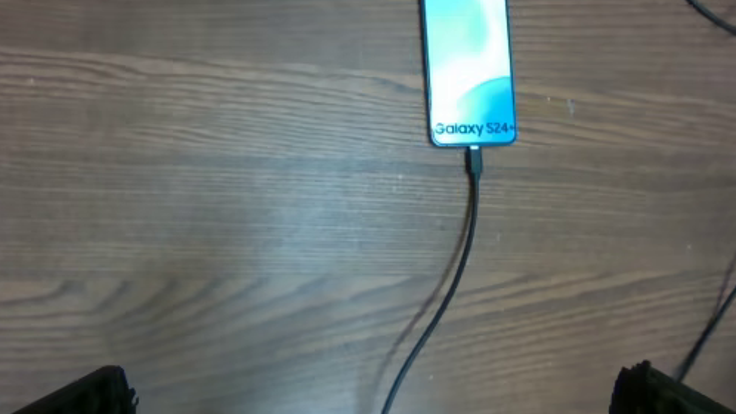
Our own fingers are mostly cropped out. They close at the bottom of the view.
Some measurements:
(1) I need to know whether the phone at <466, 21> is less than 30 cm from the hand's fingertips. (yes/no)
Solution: no
